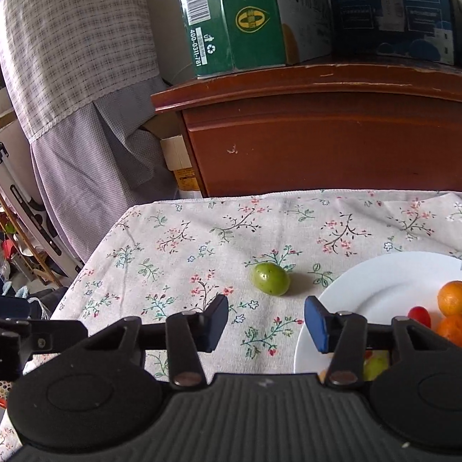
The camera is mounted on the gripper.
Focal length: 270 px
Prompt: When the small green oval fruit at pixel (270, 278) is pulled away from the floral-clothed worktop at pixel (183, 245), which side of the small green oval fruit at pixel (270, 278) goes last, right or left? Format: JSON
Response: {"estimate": "left"}

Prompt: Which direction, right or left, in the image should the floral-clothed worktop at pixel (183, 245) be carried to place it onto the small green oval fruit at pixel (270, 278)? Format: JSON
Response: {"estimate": "right"}

